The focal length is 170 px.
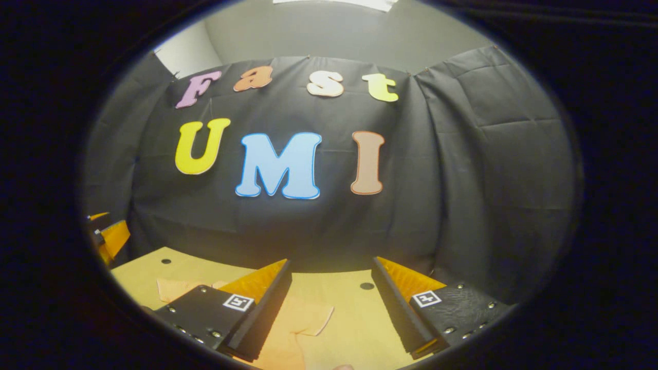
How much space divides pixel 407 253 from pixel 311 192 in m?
0.512

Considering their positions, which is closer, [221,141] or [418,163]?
[221,141]

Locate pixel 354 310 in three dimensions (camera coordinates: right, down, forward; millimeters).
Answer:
(69, 385, 340)

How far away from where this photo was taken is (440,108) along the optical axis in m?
0.585

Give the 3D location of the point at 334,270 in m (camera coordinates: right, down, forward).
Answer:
(0.021, 0.377, 0.600)

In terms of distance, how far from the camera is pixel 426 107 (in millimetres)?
655

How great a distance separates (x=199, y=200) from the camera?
52.3 centimetres

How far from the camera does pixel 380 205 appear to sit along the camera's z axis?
0.644 metres

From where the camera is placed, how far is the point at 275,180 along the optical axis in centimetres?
58.6

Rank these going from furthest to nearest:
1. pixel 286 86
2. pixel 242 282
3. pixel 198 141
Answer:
1. pixel 286 86
2. pixel 198 141
3. pixel 242 282

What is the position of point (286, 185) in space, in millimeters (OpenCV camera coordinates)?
(-161, -15, 592)

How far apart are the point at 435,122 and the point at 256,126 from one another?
0.820 metres

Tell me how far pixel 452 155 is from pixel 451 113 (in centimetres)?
25.0

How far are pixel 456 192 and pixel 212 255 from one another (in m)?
1.061

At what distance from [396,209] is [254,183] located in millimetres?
578

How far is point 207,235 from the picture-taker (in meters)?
0.516

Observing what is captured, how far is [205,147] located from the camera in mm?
547

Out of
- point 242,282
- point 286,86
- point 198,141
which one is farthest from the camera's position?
point 286,86

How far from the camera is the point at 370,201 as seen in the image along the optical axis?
63.8 cm

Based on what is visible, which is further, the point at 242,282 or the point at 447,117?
the point at 447,117

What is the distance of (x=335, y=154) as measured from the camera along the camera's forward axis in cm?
62.3

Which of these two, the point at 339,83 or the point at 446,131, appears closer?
the point at 446,131

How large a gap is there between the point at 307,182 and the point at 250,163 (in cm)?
24.0
